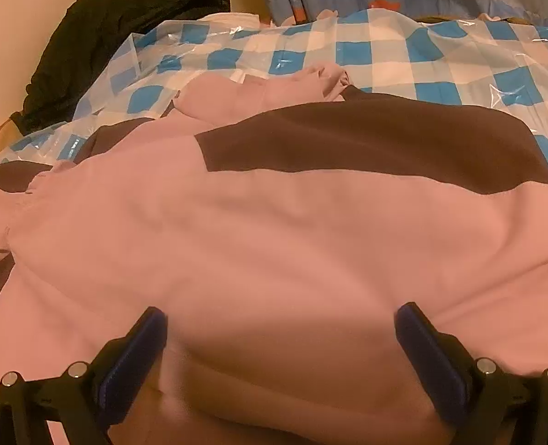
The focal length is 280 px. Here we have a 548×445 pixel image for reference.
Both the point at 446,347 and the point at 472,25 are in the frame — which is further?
the point at 472,25

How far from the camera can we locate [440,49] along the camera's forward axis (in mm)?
283

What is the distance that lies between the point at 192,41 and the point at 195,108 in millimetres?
336

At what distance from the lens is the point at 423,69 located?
0.30 meters

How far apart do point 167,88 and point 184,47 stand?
13.6 centimetres

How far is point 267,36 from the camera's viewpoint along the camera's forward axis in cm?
44.6

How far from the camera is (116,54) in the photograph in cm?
47.6

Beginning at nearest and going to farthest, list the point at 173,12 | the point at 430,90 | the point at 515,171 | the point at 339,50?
the point at 515,171 → the point at 430,90 → the point at 339,50 → the point at 173,12

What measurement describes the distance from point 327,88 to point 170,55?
1.305 ft

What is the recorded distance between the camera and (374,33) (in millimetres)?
356

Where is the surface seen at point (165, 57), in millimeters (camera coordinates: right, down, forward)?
(-214, -325, 458)

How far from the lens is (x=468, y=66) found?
25.7cm

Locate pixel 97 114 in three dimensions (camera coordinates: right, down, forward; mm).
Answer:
(-327, -202, 421)

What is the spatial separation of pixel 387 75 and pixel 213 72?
0.28m

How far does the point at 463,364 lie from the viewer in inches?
2.44

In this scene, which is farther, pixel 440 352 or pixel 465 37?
pixel 465 37

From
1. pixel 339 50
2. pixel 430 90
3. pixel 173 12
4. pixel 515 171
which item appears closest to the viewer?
pixel 515 171

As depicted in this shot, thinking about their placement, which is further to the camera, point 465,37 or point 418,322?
point 465,37

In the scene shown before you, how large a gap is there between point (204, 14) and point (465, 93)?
0.62 meters

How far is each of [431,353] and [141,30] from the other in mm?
736

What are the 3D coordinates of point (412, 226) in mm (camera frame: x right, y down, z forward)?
(67, 2, 126)

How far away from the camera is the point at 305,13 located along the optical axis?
0.60 metres

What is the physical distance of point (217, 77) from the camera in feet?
0.95
